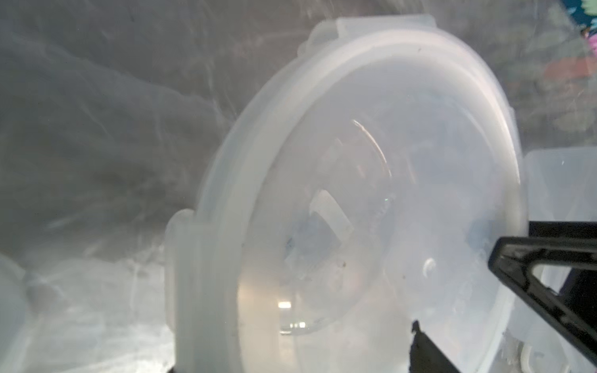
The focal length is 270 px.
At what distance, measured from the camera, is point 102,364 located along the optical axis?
0.409ft

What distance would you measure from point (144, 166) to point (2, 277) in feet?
0.206

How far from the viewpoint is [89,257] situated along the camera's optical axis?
0.121 metres

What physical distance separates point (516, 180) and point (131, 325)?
18.9cm

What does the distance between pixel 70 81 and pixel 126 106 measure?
0.065ft

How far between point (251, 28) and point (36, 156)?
4.26 inches

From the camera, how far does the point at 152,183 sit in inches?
5.12

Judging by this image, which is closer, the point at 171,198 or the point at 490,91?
the point at 490,91

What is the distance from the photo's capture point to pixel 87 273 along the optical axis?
0.121 meters

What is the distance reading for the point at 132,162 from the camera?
0.126m

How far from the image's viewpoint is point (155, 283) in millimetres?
132

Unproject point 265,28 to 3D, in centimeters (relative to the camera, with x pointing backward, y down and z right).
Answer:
(-14.9, -8.0, -1.7)

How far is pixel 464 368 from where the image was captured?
0.106 meters

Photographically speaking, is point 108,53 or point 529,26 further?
point 529,26

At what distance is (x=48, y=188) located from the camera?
114 millimetres

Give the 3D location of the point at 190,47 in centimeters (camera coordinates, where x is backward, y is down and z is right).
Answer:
(-13.4, -6.2, -5.1)

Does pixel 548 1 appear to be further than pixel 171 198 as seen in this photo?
Yes
